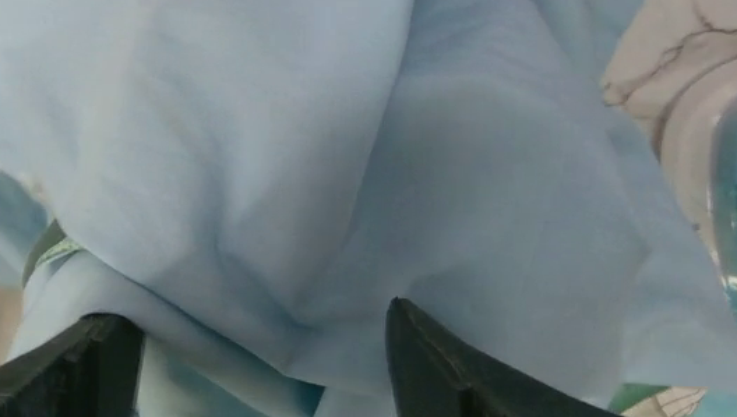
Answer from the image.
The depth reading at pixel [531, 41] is 164 millimetres.
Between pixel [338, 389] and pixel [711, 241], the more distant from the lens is pixel [711, 241].
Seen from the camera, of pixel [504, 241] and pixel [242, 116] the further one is pixel [504, 241].
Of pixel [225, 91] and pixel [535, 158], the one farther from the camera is pixel [535, 158].
